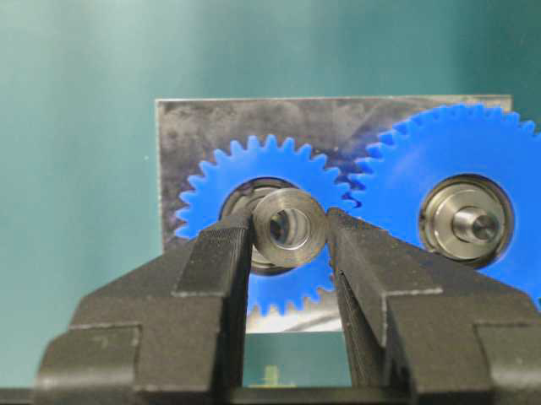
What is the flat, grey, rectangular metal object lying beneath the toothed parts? A metal base plate
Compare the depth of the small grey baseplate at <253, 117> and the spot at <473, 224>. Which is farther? The small grey baseplate
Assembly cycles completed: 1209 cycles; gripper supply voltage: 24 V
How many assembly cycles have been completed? A total of 1209 cycles have been completed.
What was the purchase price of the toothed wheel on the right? The photo does not show what the wheel cost, so I cannot tell.
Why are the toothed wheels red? They are blue, not red.
